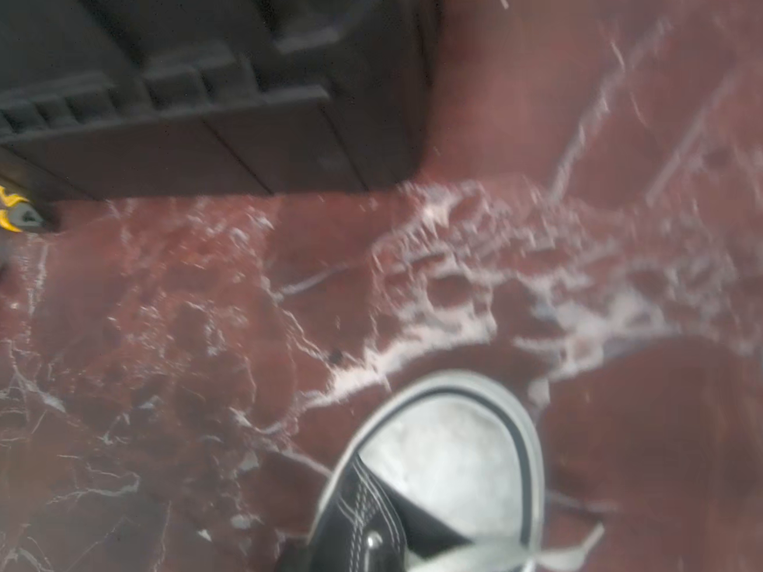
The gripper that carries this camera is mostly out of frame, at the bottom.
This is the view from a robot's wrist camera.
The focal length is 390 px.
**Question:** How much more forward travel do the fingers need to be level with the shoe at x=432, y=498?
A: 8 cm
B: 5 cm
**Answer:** B: 5 cm

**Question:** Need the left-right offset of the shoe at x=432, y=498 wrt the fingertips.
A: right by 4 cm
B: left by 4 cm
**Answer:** A: right by 4 cm

